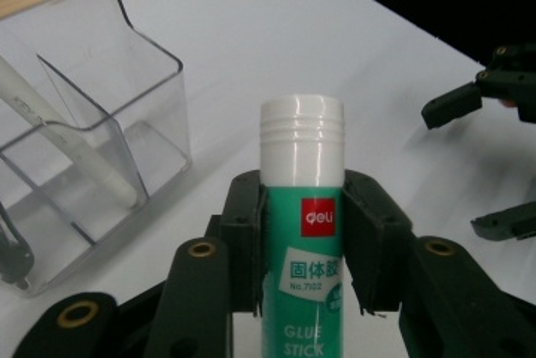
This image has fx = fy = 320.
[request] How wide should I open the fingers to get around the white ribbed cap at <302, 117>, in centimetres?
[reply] 2.3
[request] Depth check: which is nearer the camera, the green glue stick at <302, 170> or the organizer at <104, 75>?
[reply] green glue stick
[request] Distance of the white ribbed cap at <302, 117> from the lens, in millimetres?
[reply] 85
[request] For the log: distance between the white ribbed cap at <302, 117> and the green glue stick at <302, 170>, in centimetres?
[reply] 1.4
